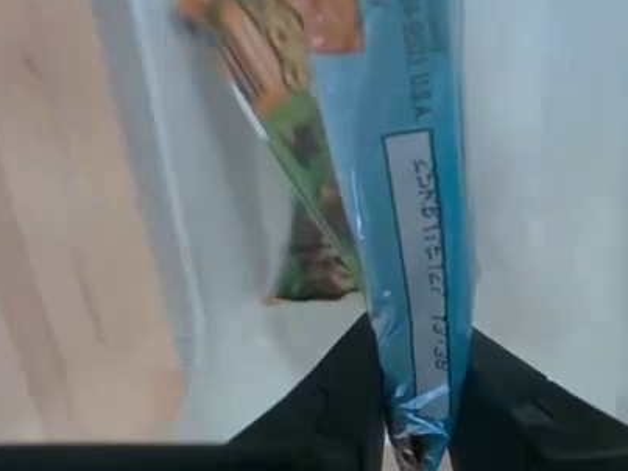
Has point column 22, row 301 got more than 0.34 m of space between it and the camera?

No.

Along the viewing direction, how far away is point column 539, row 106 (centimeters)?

Roughly 16.6 cm.

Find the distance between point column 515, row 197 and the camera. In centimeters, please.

Roughly 17.6 cm.

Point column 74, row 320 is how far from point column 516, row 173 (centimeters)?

Roughly 21.2 cm.

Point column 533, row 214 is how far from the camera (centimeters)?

Roughly 17.6 cm.

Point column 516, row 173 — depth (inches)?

Roughly 6.8 in.

